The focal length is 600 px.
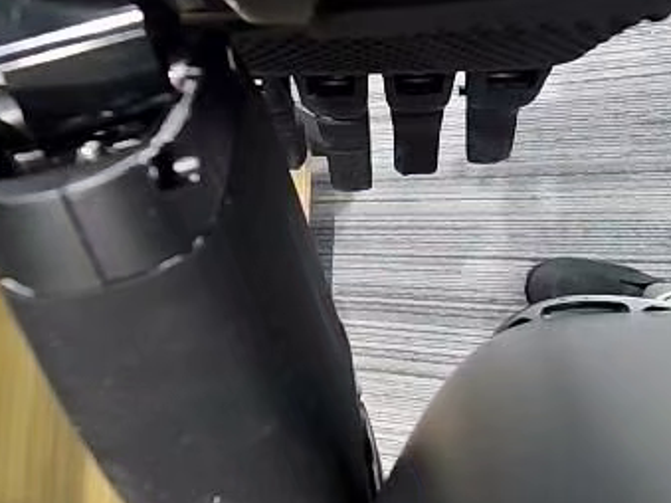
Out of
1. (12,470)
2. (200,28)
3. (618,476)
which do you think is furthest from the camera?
(12,470)

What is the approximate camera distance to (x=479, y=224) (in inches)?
23.85

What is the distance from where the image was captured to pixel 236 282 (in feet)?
0.217

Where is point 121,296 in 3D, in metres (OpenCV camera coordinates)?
(-0.022, 0.004, 0.062)

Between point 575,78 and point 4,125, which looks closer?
point 4,125

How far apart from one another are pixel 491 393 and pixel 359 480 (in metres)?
0.031

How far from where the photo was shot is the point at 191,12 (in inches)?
2.37

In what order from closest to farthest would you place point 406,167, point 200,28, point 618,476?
point 200,28, point 618,476, point 406,167

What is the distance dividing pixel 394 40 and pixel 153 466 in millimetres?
60

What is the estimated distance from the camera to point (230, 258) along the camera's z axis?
0.213 feet

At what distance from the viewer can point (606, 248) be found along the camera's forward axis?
1.841 feet

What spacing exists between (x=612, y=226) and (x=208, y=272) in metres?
0.568

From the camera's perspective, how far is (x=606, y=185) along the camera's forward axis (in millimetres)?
565

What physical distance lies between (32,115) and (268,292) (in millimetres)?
31

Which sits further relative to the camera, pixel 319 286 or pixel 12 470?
pixel 12 470

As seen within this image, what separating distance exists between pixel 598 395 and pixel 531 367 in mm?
14

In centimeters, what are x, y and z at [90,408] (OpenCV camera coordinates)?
(-2.8, 1.8, 7.1)

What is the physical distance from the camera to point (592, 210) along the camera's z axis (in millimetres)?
567

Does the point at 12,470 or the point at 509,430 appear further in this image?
the point at 12,470

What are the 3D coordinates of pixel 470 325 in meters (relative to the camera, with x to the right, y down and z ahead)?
(0.135, 0.074, 0.603)

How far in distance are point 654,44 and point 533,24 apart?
595 mm

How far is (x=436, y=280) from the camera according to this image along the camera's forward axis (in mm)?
620

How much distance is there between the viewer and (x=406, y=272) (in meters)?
0.633
